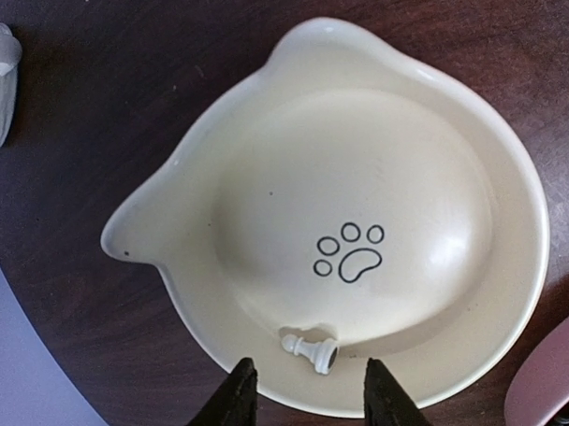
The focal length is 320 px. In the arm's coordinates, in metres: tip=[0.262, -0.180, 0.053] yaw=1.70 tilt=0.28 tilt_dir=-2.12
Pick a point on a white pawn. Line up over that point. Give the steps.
White pawn: pixel (321, 353)
Going straight down, the gripper lands at: (329, 317)
Gap right in the picture ≈ -0.002 m
Gap up in the picture ≈ -0.012 m
Picture right, in the arm's axes = (cos(yaw), sin(yaw)) = (cos(1.70), sin(1.70)) = (-0.129, 0.992)
Picture up, in the arm's axes = (-sin(yaw), cos(yaw)) = (-0.992, -0.129)
Move = gap right × picture right + gap up × picture up = -0.002 × (-0.129, 0.992) + (-0.012) × (-0.992, -0.129) = (0.012, 0.000) m
Goal = tip + move = (0.262, -0.180) + (0.012, 0.000) = (0.274, -0.180) m
Length of the move = √(0.012² + 0.000²) = 0.012 m
Lined up before moving (within 0.02 m)? 0.012 < 0.02, so yes
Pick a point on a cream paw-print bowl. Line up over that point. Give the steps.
Cream paw-print bowl: pixel (350, 201)
Going straight down, the gripper lands at: (329, 317)
Gap right in the picture ≈ 0.007 m
Gap up in the picture ≈ 0.051 m
Picture right, in the arm's axes = (cos(yaw), sin(yaw)) = (cos(1.70), sin(1.70)) = (-0.129, 0.992)
Picture up, in the arm's axes = (-sin(yaw), cos(yaw)) = (-0.992, -0.129)
Move = gap right × picture right + gap up × picture up = 0.007 × (-0.129, 0.992) + 0.051 × (-0.992, -0.129) = (-0.051, 0.000) m
Goal = tip + move = (0.262, -0.180) + (-0.051, 0.000) = (0.211, -0.180) m
Length of the move = √((-0.051)² + 0.000²) = 0.051 m
Lined up before moving (within 0.02 m)? 0.051 ≥ 0.02, so no
